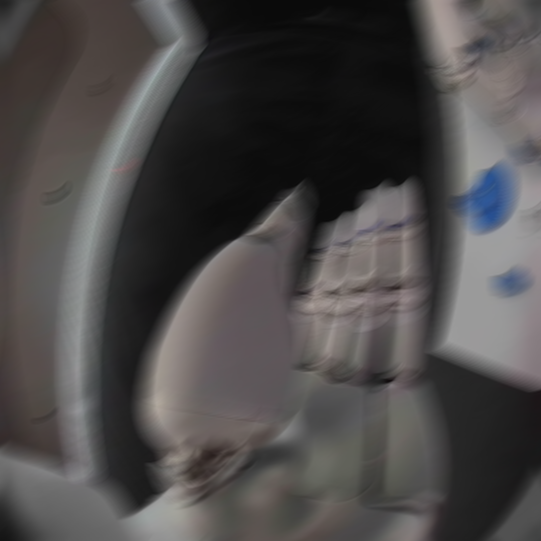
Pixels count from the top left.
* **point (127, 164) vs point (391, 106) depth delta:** 445 millimeters
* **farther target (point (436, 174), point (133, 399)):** point (133, 399)
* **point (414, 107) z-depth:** 483 millimeters
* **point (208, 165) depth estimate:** 739 millimeters
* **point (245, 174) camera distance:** 671 millimeters
